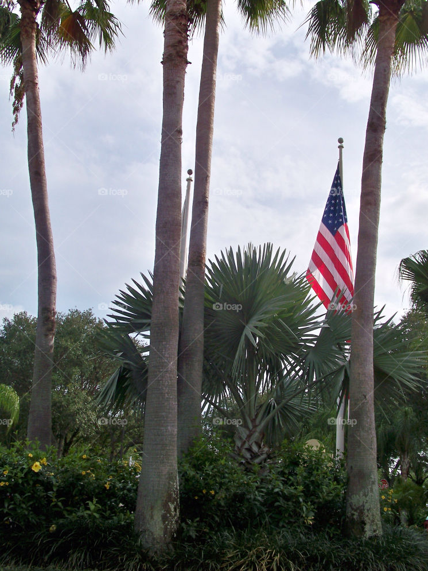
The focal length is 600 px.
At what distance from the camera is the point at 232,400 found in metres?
10.1

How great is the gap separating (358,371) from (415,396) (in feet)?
56.1

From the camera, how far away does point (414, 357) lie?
954 centimetres

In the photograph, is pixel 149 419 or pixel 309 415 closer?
pixel 149 419

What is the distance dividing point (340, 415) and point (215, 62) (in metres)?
7.14

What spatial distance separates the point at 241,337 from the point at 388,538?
3.34 metres

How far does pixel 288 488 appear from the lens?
783 centimetres

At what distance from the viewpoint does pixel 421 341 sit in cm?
1498

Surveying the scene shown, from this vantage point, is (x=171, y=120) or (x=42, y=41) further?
(x=42, y=41)

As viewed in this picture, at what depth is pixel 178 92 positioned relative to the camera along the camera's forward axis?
8687 mm

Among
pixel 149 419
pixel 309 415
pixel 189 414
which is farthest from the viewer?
pixel 309 415

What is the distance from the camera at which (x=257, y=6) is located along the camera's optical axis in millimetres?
12811

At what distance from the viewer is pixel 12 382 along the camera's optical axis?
1200 inches

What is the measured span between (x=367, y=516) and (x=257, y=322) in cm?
300

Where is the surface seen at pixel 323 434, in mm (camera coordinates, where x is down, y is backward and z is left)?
(6246, -25149, -4604)

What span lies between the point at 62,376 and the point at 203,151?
774 inches

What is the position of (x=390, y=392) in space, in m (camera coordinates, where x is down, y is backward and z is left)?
(1.72, -9.65, -2.85)

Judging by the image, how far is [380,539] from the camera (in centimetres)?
784

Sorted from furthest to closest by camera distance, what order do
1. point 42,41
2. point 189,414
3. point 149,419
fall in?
point 42,41 > point 189,414 > point 149,419

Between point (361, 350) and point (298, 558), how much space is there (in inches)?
117

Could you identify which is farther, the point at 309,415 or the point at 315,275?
the point at 315,275

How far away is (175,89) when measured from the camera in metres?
8.66

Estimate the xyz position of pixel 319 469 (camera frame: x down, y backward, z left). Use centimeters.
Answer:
(257, -839, -148)
